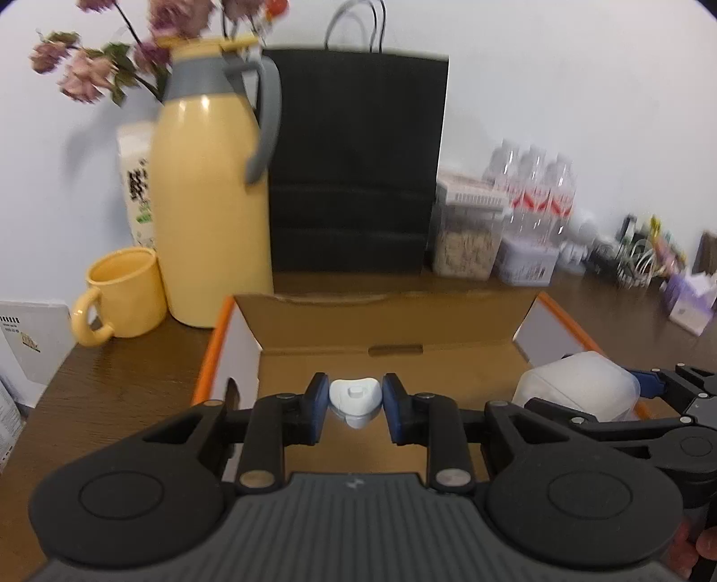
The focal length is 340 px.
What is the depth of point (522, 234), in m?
0.549
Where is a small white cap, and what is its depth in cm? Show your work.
Location: (354, 395)
Edge pixels: (354, 379), (357, 429)
Size in pixels = √((357 − 354)² + (429 − 379)²) = 50 px
Physical size ≈ 2.0 cm
Depth = focal length × physical size / size in pixels = 340 × 2.0 / 50 = 13.6 cm
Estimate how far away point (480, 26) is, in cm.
40.1
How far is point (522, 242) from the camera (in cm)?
50.8
